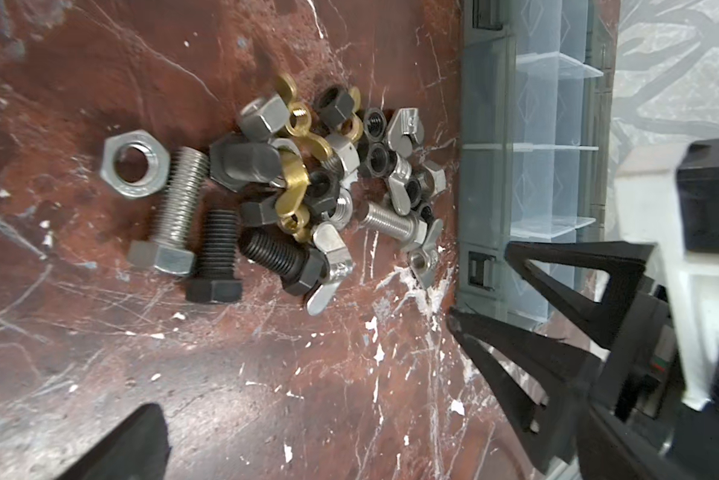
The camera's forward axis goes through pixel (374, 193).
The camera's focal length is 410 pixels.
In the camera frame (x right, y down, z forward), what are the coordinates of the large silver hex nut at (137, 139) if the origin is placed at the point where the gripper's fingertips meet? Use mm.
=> (-93, -72, 65)
